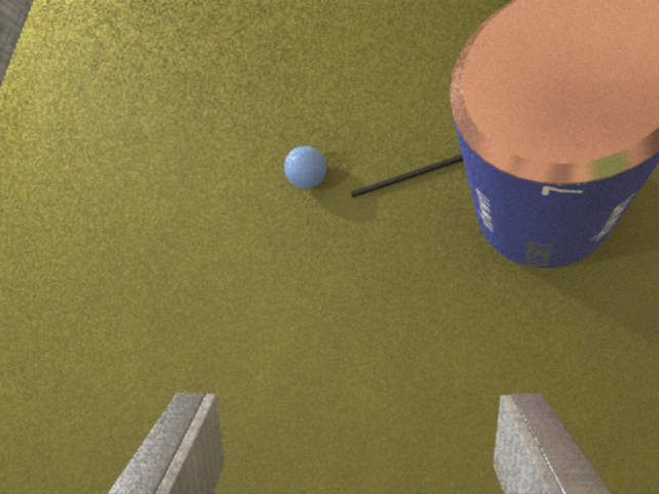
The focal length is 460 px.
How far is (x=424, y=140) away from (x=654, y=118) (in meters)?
0.161

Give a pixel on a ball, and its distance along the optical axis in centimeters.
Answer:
(305, 167), 26.9 centimeters

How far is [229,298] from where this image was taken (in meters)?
0.293

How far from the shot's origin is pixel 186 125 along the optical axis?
1.134 ft

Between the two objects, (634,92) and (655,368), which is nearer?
(634,92)

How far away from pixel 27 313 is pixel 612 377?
392 millimetres

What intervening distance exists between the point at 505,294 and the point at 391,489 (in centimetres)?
11.4

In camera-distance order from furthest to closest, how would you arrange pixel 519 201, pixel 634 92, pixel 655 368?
pixel 655 368 > pixel 519 201 > pixel 634 92

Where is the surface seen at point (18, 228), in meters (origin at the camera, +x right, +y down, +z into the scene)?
(-0.257, -0.015, 0.386)

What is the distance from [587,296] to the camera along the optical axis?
0.218 m

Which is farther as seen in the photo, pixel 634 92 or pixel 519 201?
pixel 519 201

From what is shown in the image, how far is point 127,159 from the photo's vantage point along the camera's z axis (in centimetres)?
36.0

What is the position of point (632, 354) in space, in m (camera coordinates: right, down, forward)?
(0.140, 0.049, 0.205)

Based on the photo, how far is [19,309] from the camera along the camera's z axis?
36.2 centimetres

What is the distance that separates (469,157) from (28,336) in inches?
13.88

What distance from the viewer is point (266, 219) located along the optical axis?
29.8 centimetres

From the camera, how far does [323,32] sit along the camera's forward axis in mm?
320

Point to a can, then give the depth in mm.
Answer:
(569,117), 123 mm

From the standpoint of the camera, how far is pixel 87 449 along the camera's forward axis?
1.001 ft
